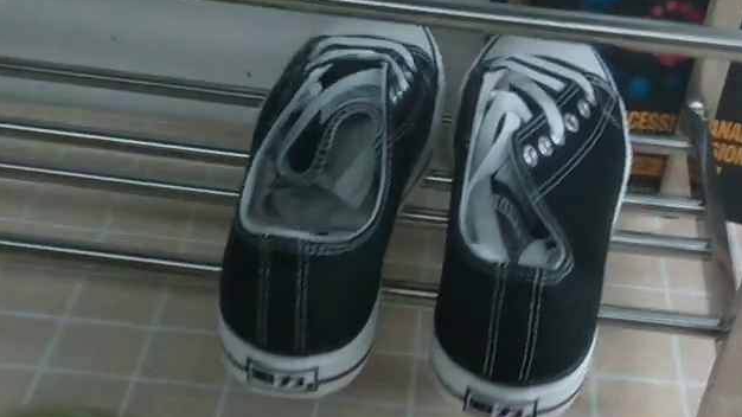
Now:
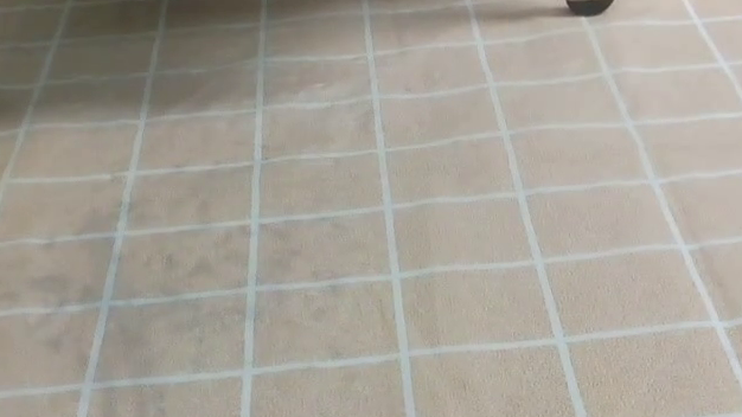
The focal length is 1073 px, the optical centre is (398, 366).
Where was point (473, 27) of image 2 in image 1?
out of view
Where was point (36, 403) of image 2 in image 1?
out of view
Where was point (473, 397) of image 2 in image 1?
out of view
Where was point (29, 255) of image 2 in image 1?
out of view
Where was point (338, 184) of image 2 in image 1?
out of view
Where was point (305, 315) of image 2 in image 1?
out of view
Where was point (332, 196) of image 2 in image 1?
out of view
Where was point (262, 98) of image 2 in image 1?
out of view
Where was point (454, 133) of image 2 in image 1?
out of view
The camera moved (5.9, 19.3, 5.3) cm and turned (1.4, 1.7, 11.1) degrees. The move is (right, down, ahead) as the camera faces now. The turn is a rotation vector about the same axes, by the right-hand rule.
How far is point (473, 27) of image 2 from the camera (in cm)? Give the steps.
In image 1: out of view, so can't triangulate
Depth: about 47.9 cm
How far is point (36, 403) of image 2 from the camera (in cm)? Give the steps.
In image 1: out of view, so can't triangulate
Depth: about 32.7 cm
